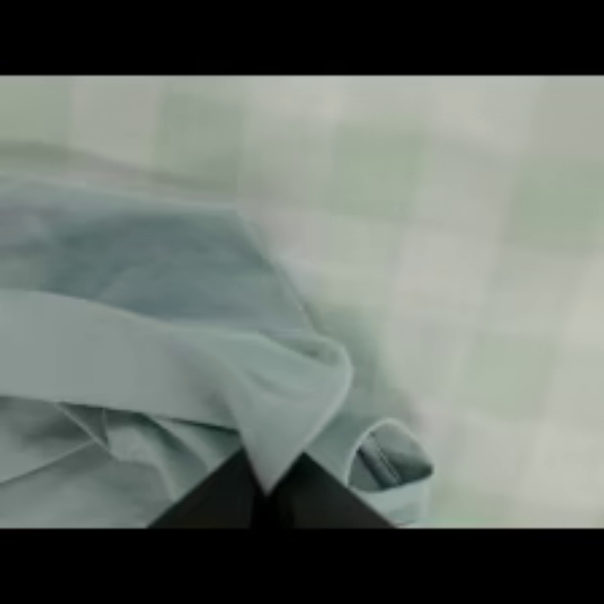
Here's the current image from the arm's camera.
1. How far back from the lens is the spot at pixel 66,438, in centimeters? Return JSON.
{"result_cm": 29.0}
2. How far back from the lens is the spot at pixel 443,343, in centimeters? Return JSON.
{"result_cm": 29.0}
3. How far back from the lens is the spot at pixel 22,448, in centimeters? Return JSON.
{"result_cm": 28.9}
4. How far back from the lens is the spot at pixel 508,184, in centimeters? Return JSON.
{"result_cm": 27.1}
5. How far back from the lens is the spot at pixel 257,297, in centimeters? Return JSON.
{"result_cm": 28.0}
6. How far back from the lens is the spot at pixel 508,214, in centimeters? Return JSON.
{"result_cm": 27.4}
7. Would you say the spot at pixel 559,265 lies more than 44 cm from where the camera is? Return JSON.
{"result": false}
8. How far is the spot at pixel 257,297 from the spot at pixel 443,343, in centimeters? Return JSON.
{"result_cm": 9.0}
